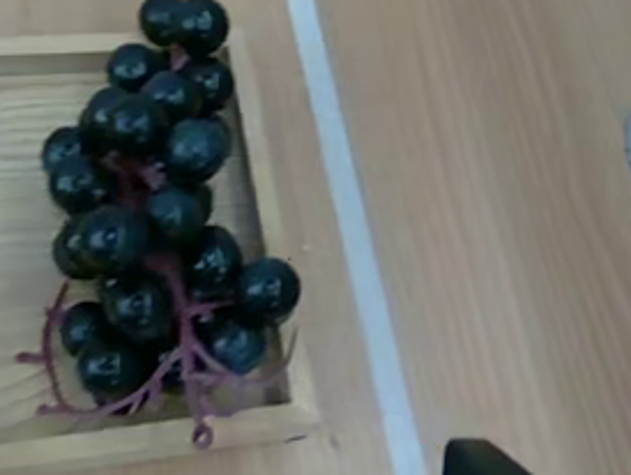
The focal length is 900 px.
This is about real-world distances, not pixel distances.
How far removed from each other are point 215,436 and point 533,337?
0.14 m

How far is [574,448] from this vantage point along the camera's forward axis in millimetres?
352

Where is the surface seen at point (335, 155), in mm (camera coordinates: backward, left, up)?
(-375, -8, 34)

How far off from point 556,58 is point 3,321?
272 mm

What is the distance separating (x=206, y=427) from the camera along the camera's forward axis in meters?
0.27

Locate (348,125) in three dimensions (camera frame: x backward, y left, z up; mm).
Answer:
(-382, -14, 48)

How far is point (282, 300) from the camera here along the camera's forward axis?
0.929ft

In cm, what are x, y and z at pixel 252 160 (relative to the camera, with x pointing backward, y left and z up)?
(-33.8, 2.4, 2.9)

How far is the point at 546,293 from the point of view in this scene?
37.5 centimetres

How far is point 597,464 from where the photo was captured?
0.35 m

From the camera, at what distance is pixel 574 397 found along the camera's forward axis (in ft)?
1.18

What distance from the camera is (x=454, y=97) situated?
400 millimetres

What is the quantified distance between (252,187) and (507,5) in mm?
171

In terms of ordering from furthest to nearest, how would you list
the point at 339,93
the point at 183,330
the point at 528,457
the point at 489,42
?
1. the point at 489,42
2. the point at 339,93
3. the point at 528,457
4. the point at 183,330

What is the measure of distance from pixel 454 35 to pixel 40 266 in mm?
213

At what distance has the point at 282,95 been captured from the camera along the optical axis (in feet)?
1.25

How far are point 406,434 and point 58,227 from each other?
0.15m

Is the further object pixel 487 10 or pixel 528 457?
pixel 487 10

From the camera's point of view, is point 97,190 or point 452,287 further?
point 452,287

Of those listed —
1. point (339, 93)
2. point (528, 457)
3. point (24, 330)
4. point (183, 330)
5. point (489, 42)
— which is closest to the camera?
point (183, 330)

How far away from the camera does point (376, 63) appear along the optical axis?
39.7 cm

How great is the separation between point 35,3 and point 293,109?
116mm

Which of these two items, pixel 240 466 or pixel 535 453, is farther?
pixel 535 453
